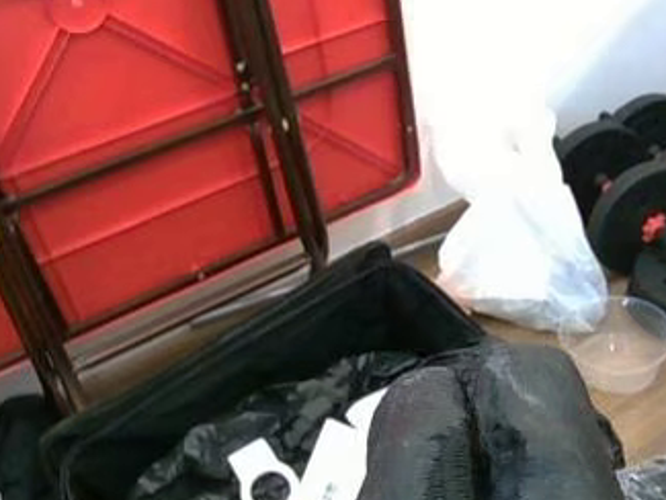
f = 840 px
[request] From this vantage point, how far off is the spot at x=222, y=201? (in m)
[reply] 1.214 metres
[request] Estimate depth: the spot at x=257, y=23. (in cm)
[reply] 106.2 centimetres
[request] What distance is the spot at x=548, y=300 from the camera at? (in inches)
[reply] 50.7 inches
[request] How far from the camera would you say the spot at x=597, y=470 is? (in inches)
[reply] 2.9 inches
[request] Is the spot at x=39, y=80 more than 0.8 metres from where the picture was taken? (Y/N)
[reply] Y
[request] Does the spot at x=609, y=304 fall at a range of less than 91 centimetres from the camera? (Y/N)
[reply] N
